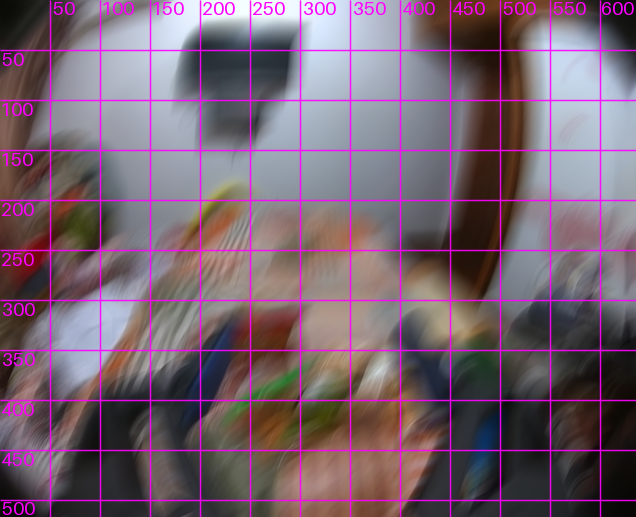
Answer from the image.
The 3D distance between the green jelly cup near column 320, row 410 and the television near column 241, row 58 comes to 1738 mm.
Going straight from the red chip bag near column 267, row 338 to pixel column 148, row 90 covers 1782 mm.
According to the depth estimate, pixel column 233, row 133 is 1399 mm from the camera.
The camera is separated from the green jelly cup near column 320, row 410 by 231 mm.
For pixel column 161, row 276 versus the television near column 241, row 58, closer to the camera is pixel column 161, row 276.
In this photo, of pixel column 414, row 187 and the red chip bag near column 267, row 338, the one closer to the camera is the red chip bag near column 267, row 338.
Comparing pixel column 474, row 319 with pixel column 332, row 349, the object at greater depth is pixel column 474, row 319.
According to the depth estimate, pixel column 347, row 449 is 205 mm from the camera.
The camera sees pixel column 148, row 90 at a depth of 1033 mm.
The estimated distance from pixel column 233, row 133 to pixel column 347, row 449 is 1680 mm.
